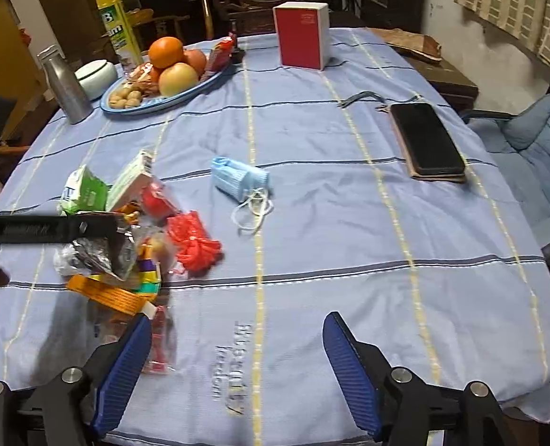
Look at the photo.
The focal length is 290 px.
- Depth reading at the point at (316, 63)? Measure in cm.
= 54.3
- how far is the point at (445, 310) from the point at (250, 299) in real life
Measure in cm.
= 19.3
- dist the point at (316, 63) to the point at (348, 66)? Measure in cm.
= 7.1
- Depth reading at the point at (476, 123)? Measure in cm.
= 78.1
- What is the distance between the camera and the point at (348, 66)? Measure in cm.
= 55.3
